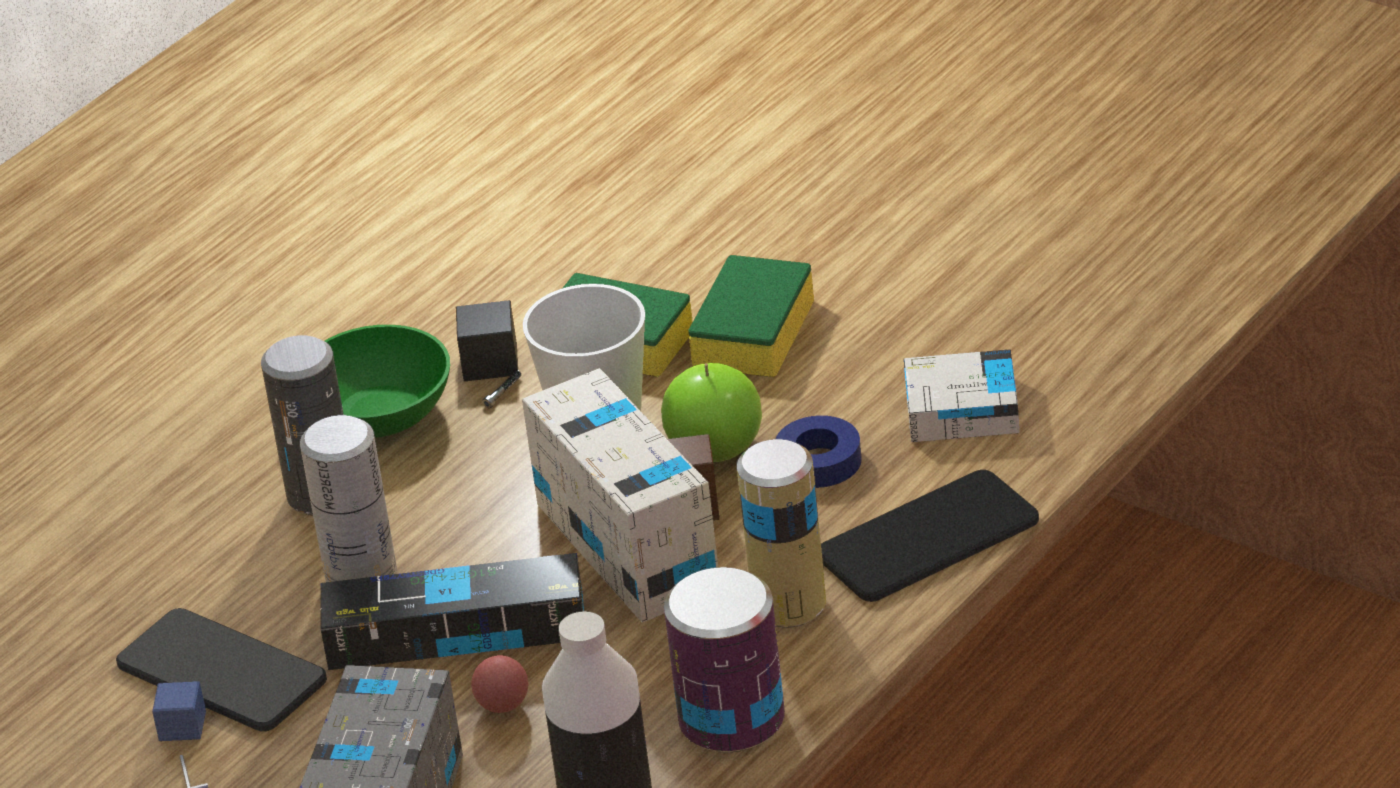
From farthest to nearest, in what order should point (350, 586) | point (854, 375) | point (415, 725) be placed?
point (854, 375) > point (350, 586) > point (415, 725)

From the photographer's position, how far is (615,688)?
9.214ft

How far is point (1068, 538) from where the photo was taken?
4.119 metres

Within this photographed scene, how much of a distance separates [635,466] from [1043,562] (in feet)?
3.694

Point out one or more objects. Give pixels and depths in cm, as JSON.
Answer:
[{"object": "can", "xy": [347, 499], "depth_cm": 304.5}]

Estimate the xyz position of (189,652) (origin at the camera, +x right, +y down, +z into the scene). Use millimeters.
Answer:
(-366, 185, 3061)

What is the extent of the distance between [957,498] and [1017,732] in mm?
819

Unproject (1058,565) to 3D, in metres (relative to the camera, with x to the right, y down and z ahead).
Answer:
(0.343, 0.164, 4.088)

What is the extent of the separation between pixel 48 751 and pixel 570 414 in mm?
444

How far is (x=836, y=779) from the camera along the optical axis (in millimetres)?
3872

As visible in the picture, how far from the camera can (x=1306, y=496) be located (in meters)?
3.997

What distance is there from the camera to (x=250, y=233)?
3503 millimetres

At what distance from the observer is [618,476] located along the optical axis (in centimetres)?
303.0

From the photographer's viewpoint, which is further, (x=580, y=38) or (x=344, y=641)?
(x=580, y=38)

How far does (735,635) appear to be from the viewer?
2867 millimetres

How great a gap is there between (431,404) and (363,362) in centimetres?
9.8

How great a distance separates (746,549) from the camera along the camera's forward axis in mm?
3013

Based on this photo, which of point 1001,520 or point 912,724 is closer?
point 1001,520
